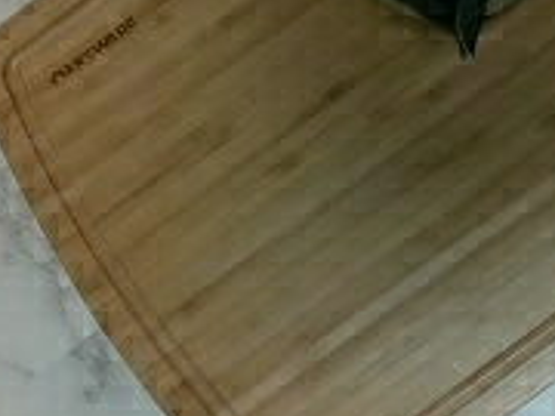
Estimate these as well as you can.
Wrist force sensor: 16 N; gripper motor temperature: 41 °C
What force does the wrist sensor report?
16 N
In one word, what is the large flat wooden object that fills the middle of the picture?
Board
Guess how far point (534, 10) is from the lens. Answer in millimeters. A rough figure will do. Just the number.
425
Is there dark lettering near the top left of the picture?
Yes, there is.
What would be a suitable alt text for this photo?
A wooden cutting board with a groove around its edge lies on a pale marbled surface.
